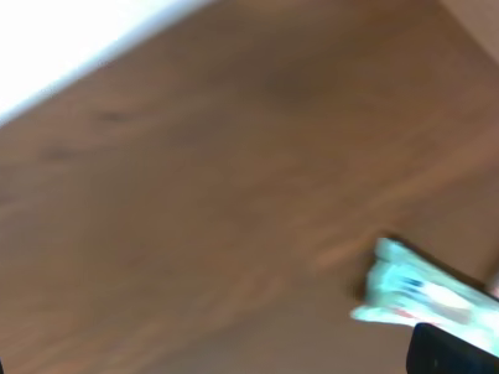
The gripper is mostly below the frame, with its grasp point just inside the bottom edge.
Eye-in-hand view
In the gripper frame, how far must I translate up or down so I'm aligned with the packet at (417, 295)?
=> The gripper should go 15 centimeters down.
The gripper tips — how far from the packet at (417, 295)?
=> Estimated at 36 centimeters.
